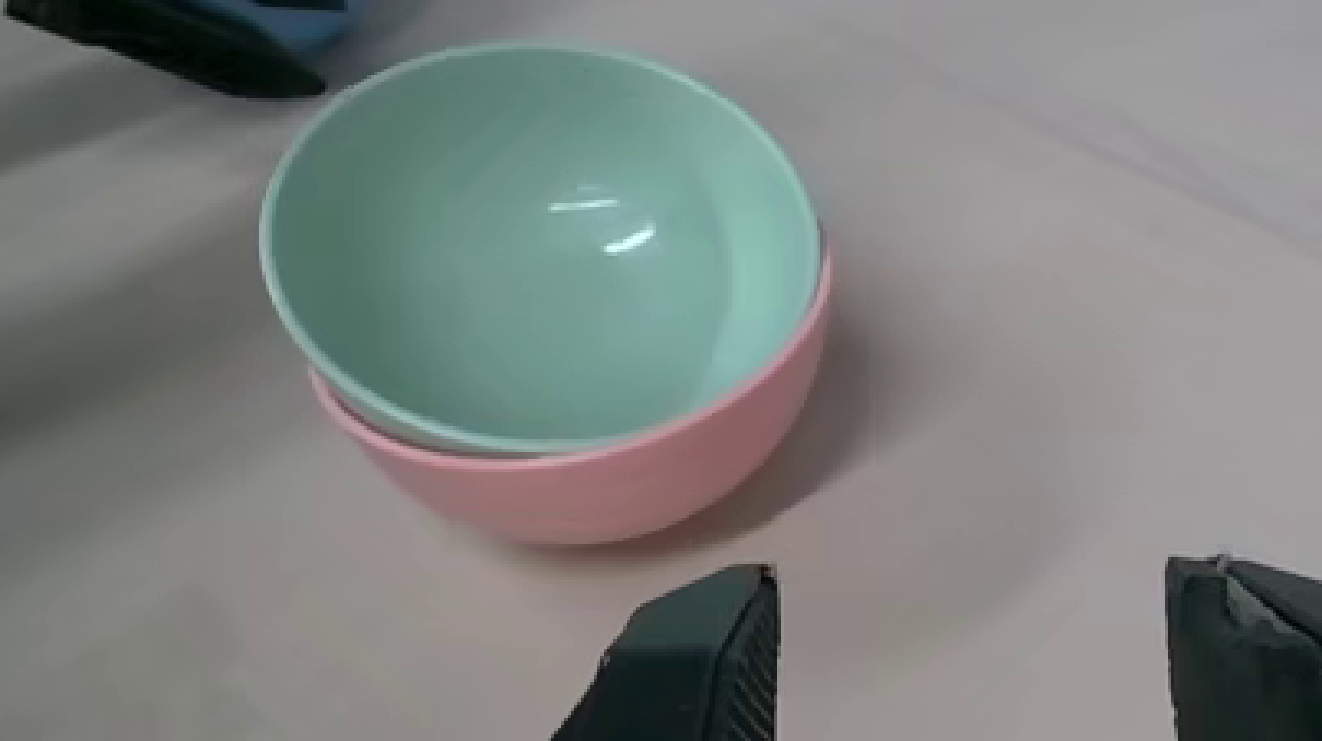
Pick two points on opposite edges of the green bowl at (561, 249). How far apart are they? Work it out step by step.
Physical span ≈ 12.6 cm
Edge pixels: (264, 249), (818, 249)
Span in the image = 818 - 264 = 554 px
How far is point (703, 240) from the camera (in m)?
0.346
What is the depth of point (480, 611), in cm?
32.2
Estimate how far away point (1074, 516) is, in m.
0.328
